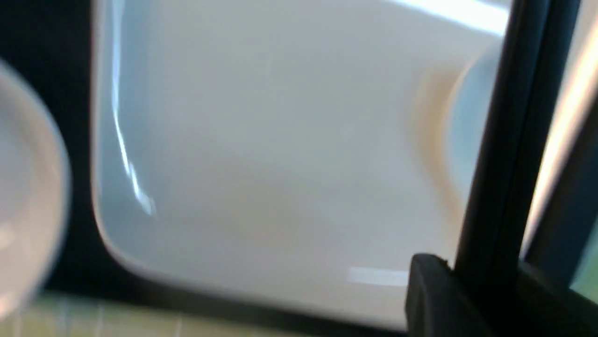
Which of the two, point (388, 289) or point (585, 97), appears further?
point (388, 289)

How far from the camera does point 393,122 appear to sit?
0.24 metres

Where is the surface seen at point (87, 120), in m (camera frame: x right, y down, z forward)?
(-0.119, -0.030, 0.230)

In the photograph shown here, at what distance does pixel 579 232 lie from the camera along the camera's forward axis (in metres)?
0.24

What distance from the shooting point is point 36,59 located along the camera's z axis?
21.9 cm

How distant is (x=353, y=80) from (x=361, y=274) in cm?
11.9

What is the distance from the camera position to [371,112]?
23.4 centimetres

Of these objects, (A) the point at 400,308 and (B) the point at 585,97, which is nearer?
(B) the point at 585,97

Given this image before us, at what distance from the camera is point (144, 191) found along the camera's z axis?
242mm

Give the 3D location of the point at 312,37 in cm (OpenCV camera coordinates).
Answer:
(0.3, -7.2, 21.9)

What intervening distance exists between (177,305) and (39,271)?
79mm

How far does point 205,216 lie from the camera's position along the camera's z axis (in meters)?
0.25

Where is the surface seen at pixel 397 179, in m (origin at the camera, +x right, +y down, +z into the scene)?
(0.053, 0.002, 0.247)

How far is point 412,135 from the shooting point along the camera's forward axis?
23.9cm

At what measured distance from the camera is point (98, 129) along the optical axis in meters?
0.23

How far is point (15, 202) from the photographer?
0.24 meters

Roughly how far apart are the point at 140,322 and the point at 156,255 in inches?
2.03

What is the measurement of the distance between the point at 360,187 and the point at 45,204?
178mm

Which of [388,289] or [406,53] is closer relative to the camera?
[406,53]

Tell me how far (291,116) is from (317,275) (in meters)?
0.10

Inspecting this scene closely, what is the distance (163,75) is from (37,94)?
6.8 centimetres
